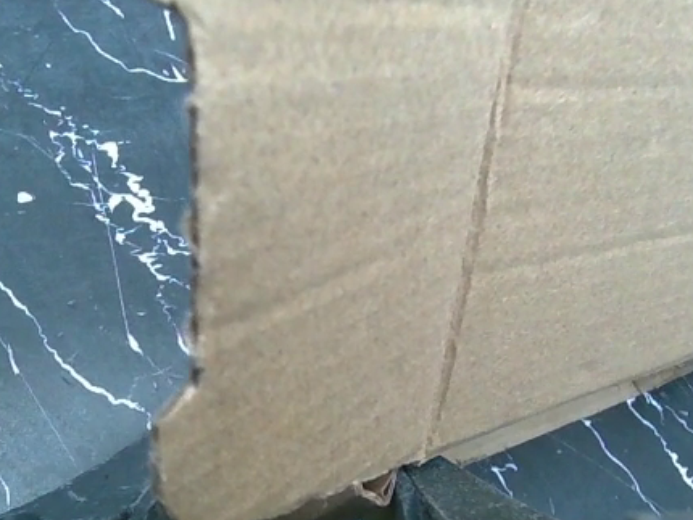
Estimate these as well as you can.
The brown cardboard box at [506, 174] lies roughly 8.6 cm from the fingertips.
